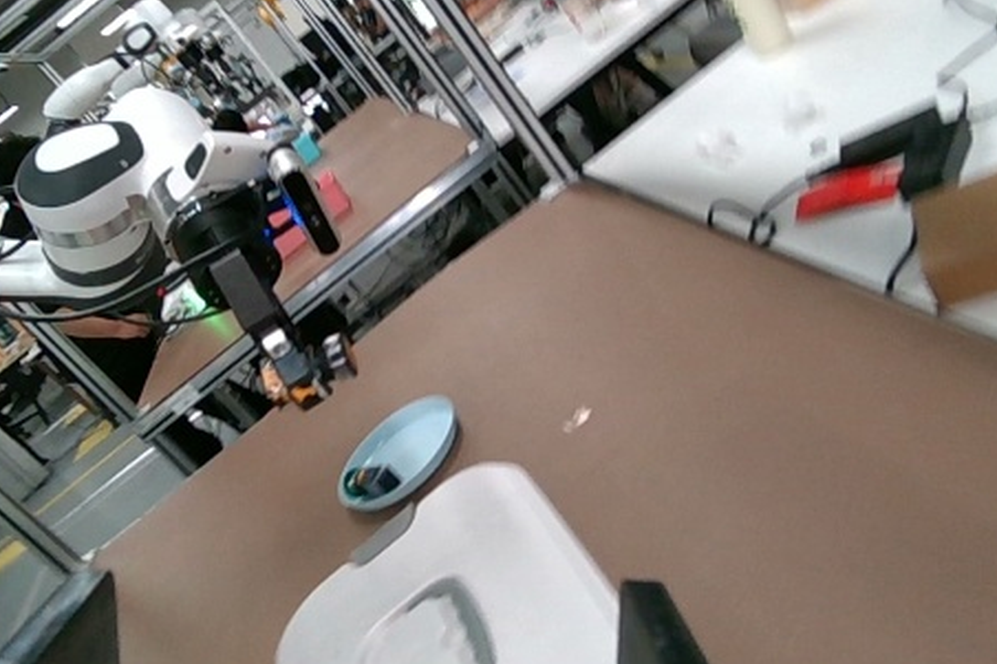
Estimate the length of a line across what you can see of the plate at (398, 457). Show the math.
True span ≈ 18.4 cm
Opposite edges: (348, 506), (451, 403)
Span in pixels = √((451 − 348)² + (506 − 403)²) = 146 px
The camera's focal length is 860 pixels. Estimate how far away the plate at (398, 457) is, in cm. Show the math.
Depth = focal length × true span ÷ span in pixels = 860 × 18.4 ÷ 146 = 108.4 cm
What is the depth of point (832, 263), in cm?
86.1
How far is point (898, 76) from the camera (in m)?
1.09
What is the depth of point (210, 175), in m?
0.64
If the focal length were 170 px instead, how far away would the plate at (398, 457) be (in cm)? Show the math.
Depth = focal length × true span ÷ span in pixels = 170 × 18.4 ÷ 146 = 21.4 cm
